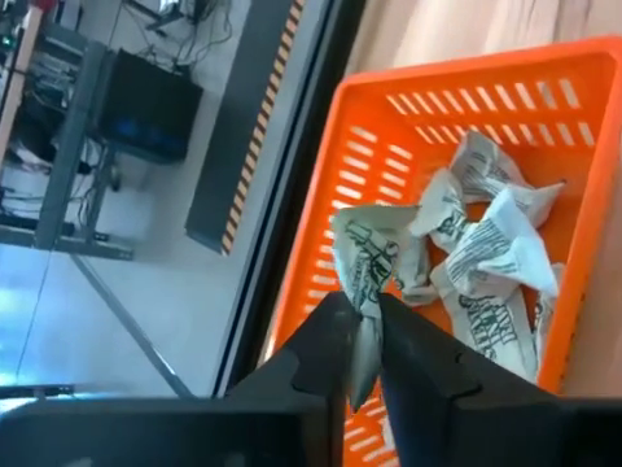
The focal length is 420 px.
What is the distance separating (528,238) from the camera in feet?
0.400

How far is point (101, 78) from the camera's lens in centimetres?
219.7

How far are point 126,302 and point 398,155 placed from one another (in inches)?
107.63

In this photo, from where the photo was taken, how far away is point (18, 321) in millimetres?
4378

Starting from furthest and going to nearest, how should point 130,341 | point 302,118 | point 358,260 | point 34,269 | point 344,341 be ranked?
point 34,269
point 130,341
point 302,118
point 358,260
point 344,341

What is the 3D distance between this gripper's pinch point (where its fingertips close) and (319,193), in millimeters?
86

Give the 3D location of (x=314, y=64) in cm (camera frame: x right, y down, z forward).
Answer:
(0.2, -10.9, 27.0)

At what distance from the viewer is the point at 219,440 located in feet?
0.116

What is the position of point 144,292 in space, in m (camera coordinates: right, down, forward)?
(-0.969, 0.344, 2.464)

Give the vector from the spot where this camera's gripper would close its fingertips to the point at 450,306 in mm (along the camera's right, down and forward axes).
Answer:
(45, 10, 63)

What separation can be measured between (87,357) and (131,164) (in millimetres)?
1388

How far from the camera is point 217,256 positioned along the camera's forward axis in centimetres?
195.3

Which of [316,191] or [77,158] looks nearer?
[316,191]

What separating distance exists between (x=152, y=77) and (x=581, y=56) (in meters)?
2.466

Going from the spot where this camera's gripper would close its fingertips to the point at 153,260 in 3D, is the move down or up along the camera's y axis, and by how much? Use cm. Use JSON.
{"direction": "down", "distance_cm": 13.5}

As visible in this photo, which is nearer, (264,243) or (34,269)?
(264,243)

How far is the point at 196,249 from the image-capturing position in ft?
6.917

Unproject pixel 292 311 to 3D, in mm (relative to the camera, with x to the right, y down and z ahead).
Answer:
(-8, 35, 187)

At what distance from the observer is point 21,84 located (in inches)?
89.19

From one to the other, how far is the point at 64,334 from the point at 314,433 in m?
4.005

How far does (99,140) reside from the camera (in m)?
2.182

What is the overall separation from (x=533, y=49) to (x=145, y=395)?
8.090ft

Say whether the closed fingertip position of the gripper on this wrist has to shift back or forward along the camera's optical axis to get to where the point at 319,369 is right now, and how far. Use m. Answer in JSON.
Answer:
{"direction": "back", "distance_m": 0.043}

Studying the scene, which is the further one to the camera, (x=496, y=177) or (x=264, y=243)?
(x=264, y=243)

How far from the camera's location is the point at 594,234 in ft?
0.354

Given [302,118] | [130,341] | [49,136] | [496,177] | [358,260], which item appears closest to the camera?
[358,260]

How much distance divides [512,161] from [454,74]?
0.163 feet
